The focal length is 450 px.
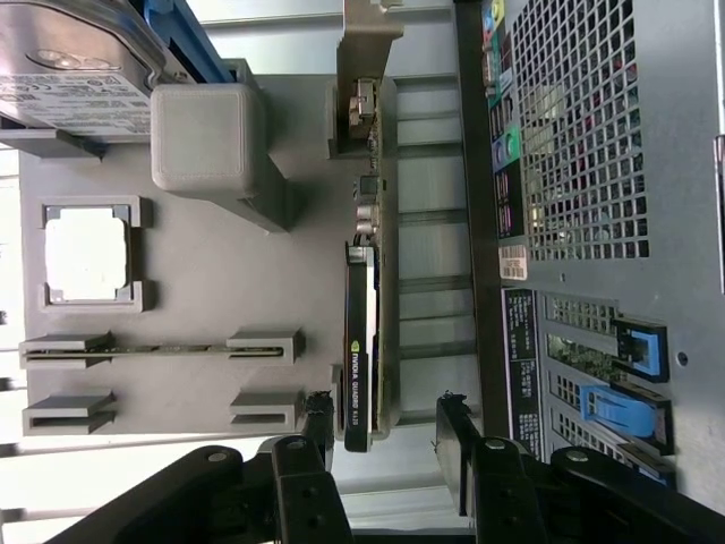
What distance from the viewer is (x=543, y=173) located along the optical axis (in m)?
0.188

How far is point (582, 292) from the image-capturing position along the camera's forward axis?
0.535ft

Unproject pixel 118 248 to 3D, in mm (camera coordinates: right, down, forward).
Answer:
(-133, -16, 243)

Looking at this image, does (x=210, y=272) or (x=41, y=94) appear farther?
(x=210, y=272)

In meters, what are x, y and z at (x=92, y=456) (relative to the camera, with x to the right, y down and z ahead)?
(-0.164, 0.109, 0.270)

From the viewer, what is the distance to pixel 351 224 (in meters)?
0.259

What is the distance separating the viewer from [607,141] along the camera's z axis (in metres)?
0.140

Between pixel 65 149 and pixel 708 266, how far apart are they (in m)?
0.281

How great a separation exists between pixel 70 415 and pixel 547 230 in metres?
0.257

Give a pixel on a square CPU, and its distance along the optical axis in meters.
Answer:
(90, 256), 0.242 meters

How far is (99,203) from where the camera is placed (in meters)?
0.245

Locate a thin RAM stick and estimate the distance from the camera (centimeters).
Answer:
[148,353], 24.1 centimeters

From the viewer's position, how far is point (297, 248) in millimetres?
259

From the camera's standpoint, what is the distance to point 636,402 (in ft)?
0.424

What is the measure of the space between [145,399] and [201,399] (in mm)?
33

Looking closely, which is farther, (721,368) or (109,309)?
(109,309)

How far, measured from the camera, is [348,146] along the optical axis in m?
0.245

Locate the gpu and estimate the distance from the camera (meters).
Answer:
(359,341), 0.188 meters

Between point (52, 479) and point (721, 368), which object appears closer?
point (721, 368)

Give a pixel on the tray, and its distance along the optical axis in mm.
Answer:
(228,285), 259 mm

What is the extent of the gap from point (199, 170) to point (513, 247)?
16.3 cm
